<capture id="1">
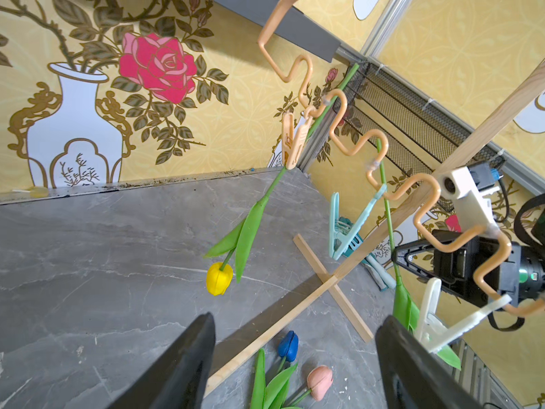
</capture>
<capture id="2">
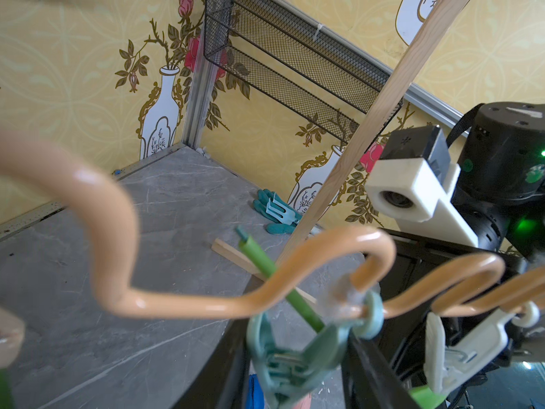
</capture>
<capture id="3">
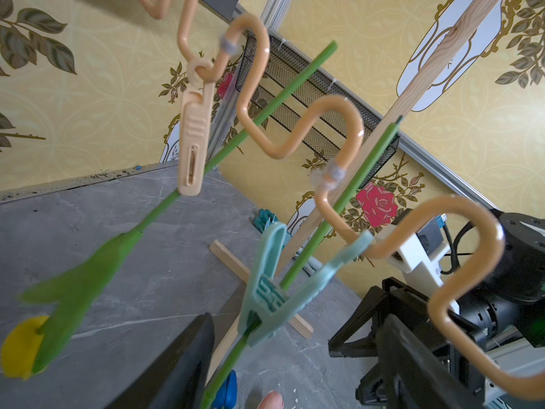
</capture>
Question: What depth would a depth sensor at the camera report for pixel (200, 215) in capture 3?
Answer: 569 millimetres

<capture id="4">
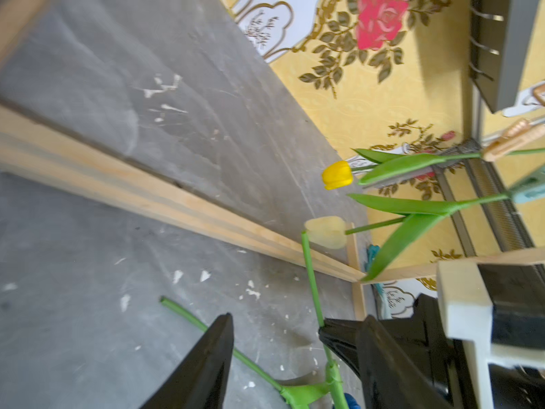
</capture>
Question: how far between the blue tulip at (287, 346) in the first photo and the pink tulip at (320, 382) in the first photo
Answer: 72 millimetres

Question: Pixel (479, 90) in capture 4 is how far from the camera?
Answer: 464 millimetres

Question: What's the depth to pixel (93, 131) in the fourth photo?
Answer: 195 millimetres

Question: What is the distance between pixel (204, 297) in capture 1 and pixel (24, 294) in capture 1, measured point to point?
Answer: 225 millimetres

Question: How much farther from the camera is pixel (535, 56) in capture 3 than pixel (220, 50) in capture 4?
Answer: 84 millimetres

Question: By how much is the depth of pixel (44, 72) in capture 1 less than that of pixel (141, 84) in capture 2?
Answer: 149 millimetres

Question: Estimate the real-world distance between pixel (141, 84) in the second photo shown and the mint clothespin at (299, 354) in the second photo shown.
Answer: 562 millimetres

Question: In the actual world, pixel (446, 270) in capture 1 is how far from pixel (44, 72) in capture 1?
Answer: 566 millimetres

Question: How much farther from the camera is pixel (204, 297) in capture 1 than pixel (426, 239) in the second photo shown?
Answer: 264 millimetres

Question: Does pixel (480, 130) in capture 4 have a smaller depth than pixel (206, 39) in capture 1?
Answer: no

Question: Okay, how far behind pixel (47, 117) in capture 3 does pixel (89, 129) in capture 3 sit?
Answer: 64 millimetres

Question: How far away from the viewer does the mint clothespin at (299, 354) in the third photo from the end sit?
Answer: 90 millimetres

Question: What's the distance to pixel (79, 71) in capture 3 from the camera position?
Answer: 374 millimetres

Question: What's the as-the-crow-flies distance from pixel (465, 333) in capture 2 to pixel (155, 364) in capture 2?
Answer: 359 millimetres

